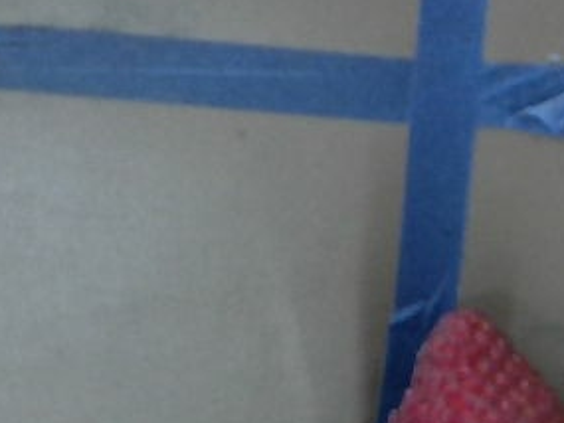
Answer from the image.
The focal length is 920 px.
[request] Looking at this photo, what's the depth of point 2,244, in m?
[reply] The range from the camera to point 2,244 is 0.152 metres.
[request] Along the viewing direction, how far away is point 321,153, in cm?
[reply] The camera sees point 321,153 at a depth of 14.0 centimetres.
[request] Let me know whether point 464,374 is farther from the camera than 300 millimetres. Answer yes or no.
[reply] No.
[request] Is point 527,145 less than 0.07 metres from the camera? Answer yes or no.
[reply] No.
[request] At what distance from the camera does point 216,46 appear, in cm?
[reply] Looking through the camera, point 216,46 is about 13.8 centimetres away.
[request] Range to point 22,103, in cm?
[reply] The distance from the camera to point 22,103 is 14.5 centimetres.
